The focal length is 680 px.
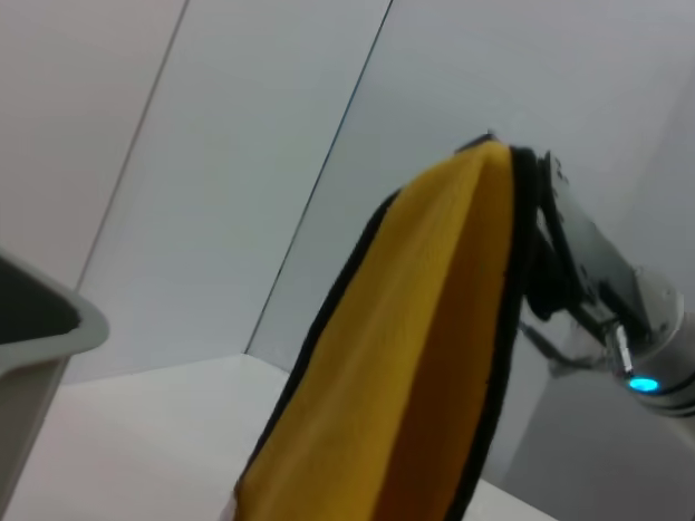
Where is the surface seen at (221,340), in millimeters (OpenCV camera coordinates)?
(-164, 105, 883)

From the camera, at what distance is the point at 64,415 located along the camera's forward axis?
597 mm

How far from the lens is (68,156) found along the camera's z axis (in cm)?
52.8

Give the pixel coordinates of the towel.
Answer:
(412, 358)

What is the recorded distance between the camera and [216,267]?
0.80 m

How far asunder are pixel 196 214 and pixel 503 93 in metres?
0.43

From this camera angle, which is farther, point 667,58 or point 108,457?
point 667,58

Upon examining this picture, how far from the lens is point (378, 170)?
917 mm

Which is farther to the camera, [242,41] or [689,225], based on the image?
[689,225]

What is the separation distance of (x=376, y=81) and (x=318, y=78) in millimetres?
120

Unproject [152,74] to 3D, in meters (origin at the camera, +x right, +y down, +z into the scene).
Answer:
(-0.164, -0.156, 0.571)

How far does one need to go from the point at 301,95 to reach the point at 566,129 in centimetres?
33.7

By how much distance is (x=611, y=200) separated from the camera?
2.827 ft

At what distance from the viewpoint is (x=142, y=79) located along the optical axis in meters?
0.56

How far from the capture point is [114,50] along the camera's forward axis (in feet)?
1.72

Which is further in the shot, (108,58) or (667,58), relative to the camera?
(667,58)

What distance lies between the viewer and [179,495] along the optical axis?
53.9 centimetres

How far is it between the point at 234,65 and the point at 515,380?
0.53 meters
